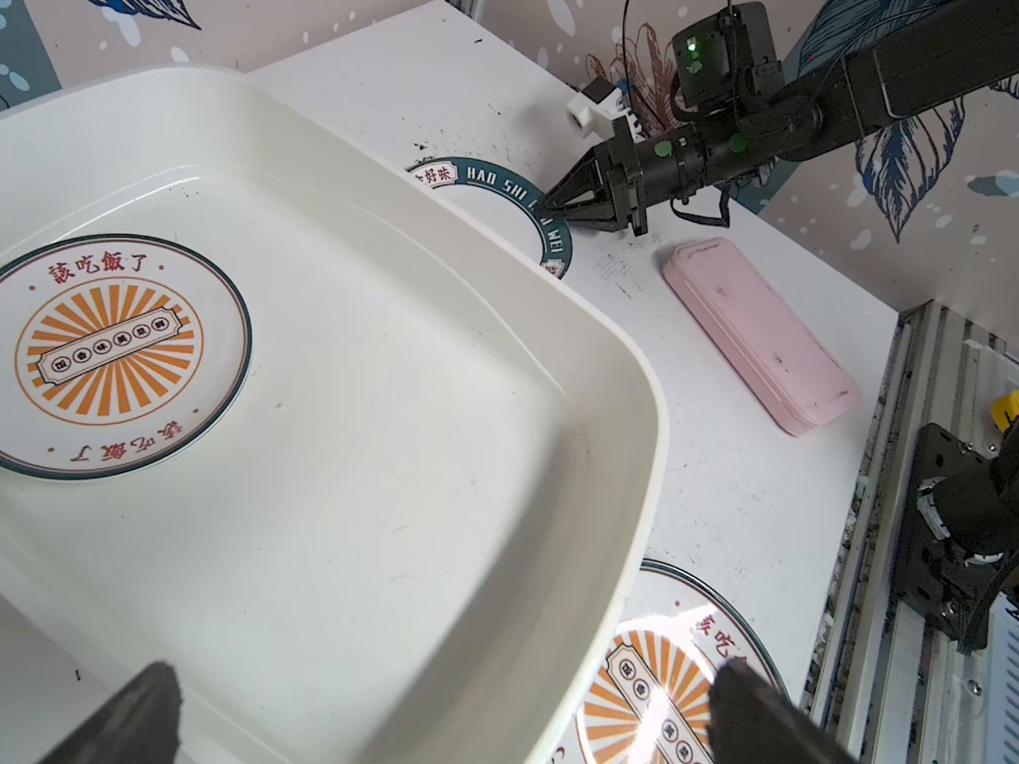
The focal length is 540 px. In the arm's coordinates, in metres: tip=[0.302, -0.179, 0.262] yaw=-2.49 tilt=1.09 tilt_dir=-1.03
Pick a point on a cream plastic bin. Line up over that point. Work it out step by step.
Cream plastic bin: pixel (375, 559)
Spot straight below the gripper: (348, 757)
Offset right in the picture ~ 0.008 m
Offset up in the picture ~ 0.100 m
Picture right, in the arm's axes = (cos(yaw), sin(yaw)) = (cos(-2.49), sin(-2.49)) = (-0.795, -0.606)
Picture up, in the arm's axes = (-sin(yaw), cos(yaw)) = (0.606, -0.795)
Move = offset right * picture right + offset up * picture up = 0.008 * (-0.795, -0.606) + 0.100 * (0.606, -0.795) = (0.054, -0.084) m
New position = tip + move = (0.302, -0.179) + (0.054, -0.084) = (0.356, -0.263) m
Distance to move = sqrt(0.054**2 + (-0.084)**2) = 0.100 m
Lined up to begin with (within 0.02 m)? 0.100 >= 0.02, so no
